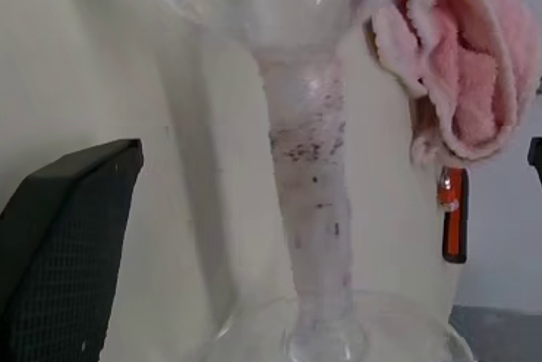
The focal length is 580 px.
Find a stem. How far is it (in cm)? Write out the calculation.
Position in the image: (325, 343)
Edge pixels: (283, 217), (348, 211)
Size in the image = sqrt((348 - 283)^2 + (217 - 211)^2) = 65 px
True size ≈ 1.4 cm
Depth = focal length * true size / size in the image = 580 * 1.4 / 65 = 12.5 cm
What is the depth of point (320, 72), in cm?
10.8
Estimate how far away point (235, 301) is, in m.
0.172
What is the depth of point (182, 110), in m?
0.149
